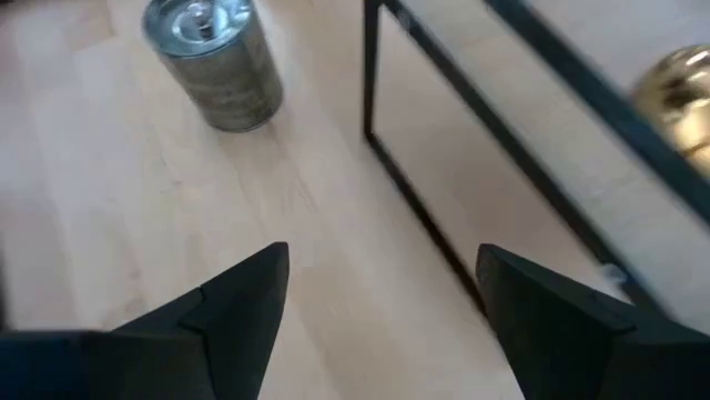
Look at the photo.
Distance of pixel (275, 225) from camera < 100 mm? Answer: no
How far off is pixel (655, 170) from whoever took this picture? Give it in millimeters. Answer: Estimated at 87 mm.
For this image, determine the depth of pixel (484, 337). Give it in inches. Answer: 9.4 in, roughly.
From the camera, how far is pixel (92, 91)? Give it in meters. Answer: It's about 0.334 m away.
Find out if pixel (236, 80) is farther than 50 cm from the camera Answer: no
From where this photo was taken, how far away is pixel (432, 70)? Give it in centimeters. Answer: Maybe 32.3 cm.
